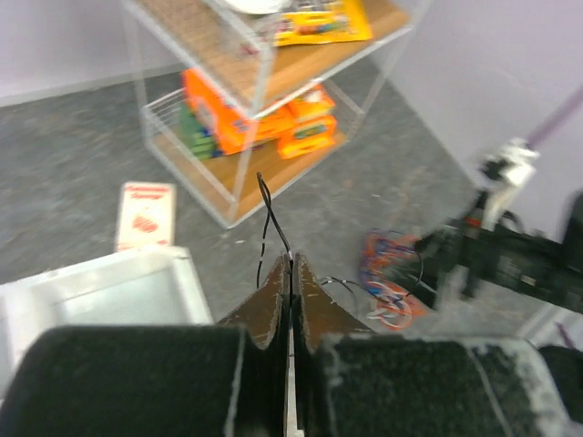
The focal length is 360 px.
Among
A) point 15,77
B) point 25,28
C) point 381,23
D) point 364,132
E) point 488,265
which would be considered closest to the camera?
point 488,265

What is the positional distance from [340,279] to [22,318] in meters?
0.397

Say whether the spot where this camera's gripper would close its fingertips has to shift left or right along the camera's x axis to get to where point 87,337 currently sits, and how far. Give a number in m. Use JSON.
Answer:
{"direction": "left", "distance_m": 0.017}

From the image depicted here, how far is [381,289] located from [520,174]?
29.5 cm

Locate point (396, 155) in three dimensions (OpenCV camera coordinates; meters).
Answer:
(0.198, -0.128, 0.711)

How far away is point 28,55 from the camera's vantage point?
51.6cm

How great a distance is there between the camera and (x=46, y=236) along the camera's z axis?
467mm

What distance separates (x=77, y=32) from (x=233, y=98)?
36.4 cm

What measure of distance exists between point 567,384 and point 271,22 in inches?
20.34

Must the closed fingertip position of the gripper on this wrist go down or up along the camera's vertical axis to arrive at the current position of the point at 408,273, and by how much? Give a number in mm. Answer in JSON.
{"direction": "down", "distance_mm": 40}

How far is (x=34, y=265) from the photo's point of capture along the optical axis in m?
0.447

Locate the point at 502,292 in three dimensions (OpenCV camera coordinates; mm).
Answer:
(364, 130, 629)

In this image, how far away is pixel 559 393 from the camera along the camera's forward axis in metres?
0.417

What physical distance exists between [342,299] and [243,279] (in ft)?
0.496

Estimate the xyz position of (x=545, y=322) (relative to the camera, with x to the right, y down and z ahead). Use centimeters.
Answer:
(43.9, 18.3, 62.5)

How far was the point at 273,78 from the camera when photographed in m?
0.351

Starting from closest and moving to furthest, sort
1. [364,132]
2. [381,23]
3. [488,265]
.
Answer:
[488,265] < [381,23] < [364,132]

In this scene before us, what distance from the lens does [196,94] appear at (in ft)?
1.635

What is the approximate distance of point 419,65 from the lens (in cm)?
78.4

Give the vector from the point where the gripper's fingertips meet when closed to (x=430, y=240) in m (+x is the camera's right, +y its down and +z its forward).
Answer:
(0.133, 0.002, 0.202)

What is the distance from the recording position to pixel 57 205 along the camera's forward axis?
0.488m

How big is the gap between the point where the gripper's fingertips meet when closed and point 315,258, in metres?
0.414

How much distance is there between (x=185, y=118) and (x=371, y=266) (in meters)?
0.365

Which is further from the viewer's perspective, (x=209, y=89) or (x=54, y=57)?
(x=54, y=57)

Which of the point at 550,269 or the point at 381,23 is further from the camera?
the point at 381,23

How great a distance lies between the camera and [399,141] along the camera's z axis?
0.730 metres

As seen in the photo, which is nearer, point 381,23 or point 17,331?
point 17,331
